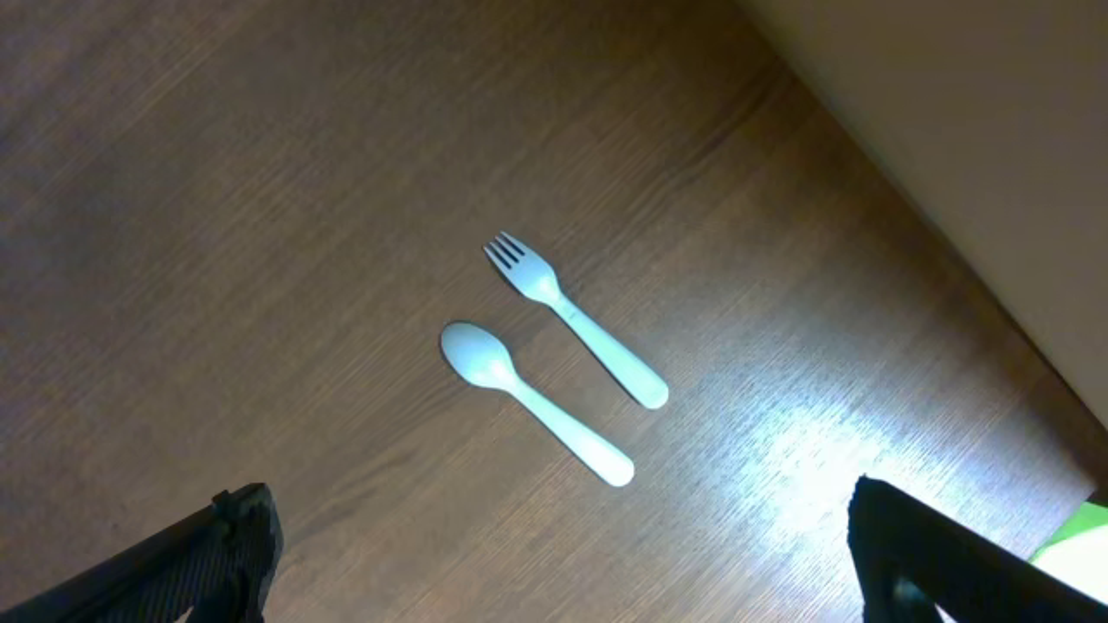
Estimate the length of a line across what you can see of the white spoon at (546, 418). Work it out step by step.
Physical span: about 15.9 cm
Endpoints: (445, 327), (620, 485)
Apparent span = sqrt((620 - 445)^2 + (485 - 327)^2) = 236 px
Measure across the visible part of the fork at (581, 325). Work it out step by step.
Physical span: about 15.9 cm
Endpoints: (494, 237), (660, 404)
Apparent span = sqrt((660 - 494)^2 + (404 - 237)^2) = 235 px
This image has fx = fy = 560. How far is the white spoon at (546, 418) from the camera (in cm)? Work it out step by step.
Distance = focal length * physical span / apparent span = 560 * 15.9 / 236 = 37.7 cm
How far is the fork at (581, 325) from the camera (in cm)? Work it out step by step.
Distance = focal length * physical span / apparent span = 560 * 15.9 / 235 = 37.9 cm
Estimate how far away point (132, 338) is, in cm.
35.4
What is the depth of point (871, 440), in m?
0.41
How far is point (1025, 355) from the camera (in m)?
0.42
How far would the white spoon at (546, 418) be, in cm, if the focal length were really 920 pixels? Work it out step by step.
Distance = focal length * physical span / apparent span = 920 * 15.9 / 236 = 62.0 cm
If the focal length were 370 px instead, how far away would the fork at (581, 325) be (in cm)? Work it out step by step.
Distance = focal length * physical span / apparent span = 370 * 15.9 / 235 = 25.0 cm
